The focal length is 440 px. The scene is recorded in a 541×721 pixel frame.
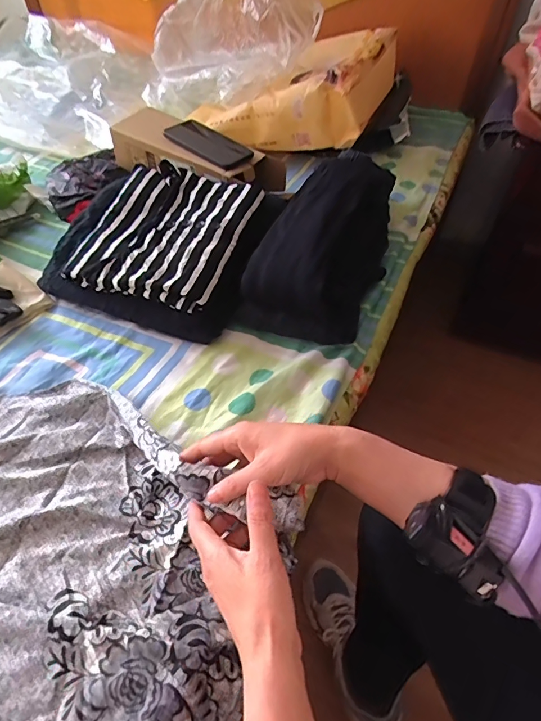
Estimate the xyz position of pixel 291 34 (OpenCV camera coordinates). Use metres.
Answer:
(0.039, -0.623, 0.834)

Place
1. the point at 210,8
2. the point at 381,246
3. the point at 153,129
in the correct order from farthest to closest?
the point at 210,8 > the point at 153,129 > the point at 381,246

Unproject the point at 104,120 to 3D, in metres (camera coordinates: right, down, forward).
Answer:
(-0.392, -0.567, 1.029)

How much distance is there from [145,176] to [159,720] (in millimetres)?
693

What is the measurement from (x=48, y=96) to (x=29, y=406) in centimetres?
96.1

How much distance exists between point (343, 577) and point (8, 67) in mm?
1518

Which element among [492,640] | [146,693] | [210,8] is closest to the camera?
[146,693]

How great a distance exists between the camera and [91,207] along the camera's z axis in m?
0.676

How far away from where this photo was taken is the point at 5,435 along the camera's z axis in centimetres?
50.9

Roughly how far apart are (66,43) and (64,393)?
45.77 inches

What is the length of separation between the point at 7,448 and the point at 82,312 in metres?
0.236

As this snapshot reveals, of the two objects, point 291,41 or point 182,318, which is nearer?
point 182,318

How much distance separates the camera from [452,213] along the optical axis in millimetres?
1165

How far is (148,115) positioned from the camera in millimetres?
870

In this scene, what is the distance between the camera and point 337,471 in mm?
378

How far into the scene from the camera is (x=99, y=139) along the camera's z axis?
1018 millimetres

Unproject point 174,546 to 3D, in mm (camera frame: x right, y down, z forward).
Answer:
(-93, 181, 424)

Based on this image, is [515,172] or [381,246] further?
[515,172]

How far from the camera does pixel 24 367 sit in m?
0.584

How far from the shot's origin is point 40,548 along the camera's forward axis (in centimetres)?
42.3

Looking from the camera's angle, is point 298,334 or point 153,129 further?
point 153,129

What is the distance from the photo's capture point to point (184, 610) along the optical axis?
39.4cm

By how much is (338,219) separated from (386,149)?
425 millimetres
